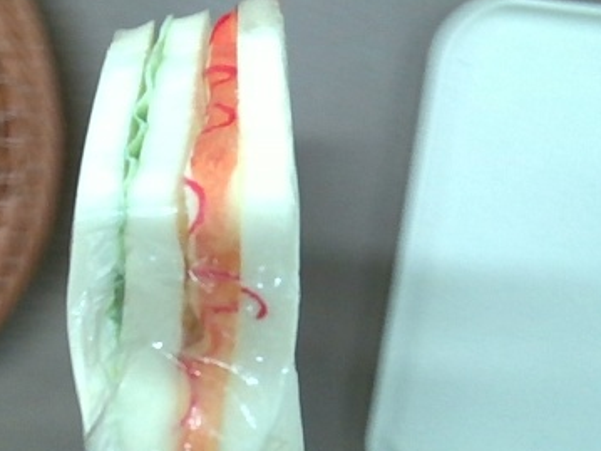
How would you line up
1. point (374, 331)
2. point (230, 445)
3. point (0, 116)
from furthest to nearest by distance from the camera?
point (374, 331), point (0, 116), point (230, 445)

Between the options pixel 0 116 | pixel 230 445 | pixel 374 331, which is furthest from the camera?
pixel 374 331

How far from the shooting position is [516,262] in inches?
13.67

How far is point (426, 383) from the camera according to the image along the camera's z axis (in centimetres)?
35.6

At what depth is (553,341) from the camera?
0.354 metres

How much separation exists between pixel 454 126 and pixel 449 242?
0.059 metres

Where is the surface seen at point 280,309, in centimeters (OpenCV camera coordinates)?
(-0.4, 1.6, 12.6)

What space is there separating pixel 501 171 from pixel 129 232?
25.4cm

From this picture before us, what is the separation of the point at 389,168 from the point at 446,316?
8.4 cm

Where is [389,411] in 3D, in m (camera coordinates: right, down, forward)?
(0.047, 0.101, 0.357)

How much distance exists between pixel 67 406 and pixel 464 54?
28.5 centimetres

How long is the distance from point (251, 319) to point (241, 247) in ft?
0.046

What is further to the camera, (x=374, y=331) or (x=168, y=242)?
(x=374, y=331)

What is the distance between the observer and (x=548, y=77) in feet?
1.097

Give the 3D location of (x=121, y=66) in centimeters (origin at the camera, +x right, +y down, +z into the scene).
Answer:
(-4.3, -3.8, 15.4)

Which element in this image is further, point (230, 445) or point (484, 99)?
point (484, 99)

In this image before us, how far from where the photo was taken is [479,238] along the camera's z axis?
1.132 ft

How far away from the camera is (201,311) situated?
0.405 ft

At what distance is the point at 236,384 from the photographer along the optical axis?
120mm

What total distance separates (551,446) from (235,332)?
0.298 m

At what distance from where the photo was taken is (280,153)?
13.4 cm

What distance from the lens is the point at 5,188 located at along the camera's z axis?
1.053ft
